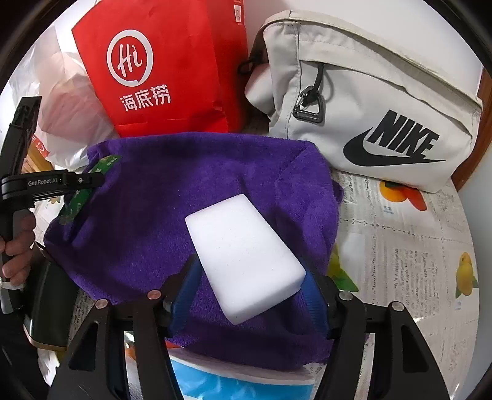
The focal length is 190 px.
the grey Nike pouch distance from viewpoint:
5.2 inches
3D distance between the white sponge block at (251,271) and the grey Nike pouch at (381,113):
7.2 inches
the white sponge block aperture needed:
1.9 inches
